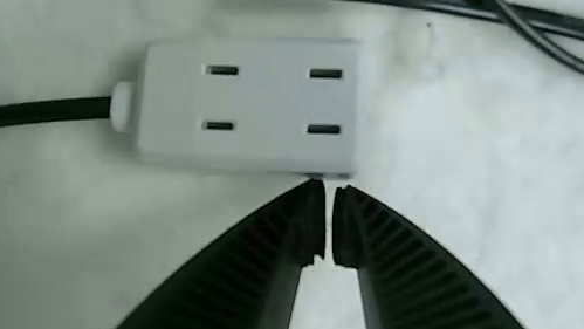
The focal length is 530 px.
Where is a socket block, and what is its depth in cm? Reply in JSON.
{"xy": [252, 117], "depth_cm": 12.4}
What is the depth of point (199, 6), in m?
0.129
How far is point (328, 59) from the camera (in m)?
0.124
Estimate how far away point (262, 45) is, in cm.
12.4
